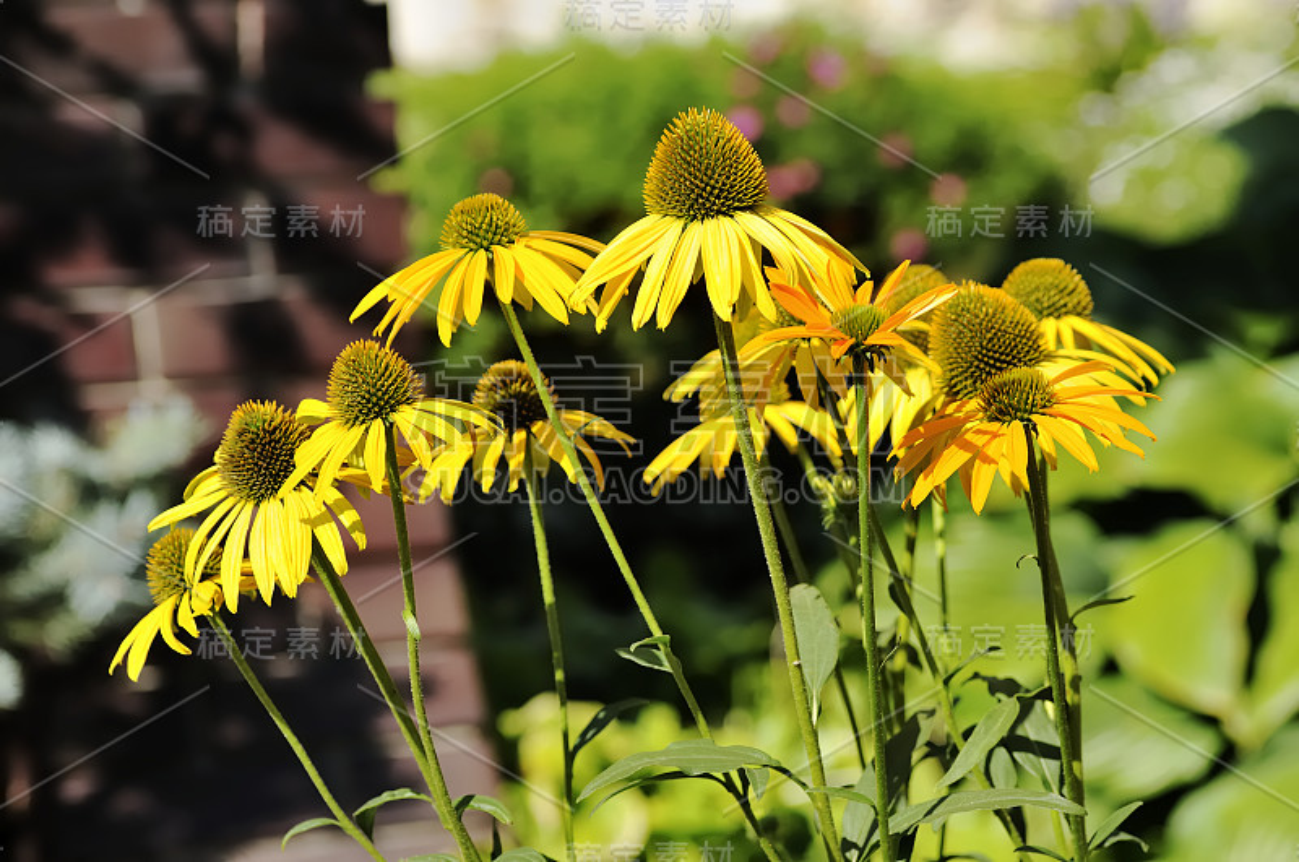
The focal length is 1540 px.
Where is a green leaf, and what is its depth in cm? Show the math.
Position in the image: (681, 760)
Opposite edges: (583, 788), (770, 755)
Apparent span = √((770 − 583)² + (788 − 755)²) = 190 px
Physical span ≈ 6.8 cm
Depth = focal length × physical span / apparent span = 1540 × 6.8 / 190 = 55.1 cm
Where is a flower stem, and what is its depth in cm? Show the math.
Position in the image: (604, 520)
Opposite edges: (504, 302), (708, 737)
Apparent span = √((708 − 504)² + (737 − 302)²) = 480 px
Physical span ≈ 17.7 cm
Depth = focal length × physical span / apparent span = 1540 × 17.7 / 480 = 56.8 cm
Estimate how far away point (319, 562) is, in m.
0.577
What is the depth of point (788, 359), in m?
0.640
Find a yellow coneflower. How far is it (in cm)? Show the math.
Position in the image: (705, 229)
Opposite edges: (572, 301), (767, 193)
Apparent span = √((767 − 572)² + (301 − 193)²) = 223 px
Physical span ≈ 8.5 cm
Depth = focal length × physical span / apparent span = 1540 × 8.5 / 223 = 58.7 cm
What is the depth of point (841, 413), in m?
0.655
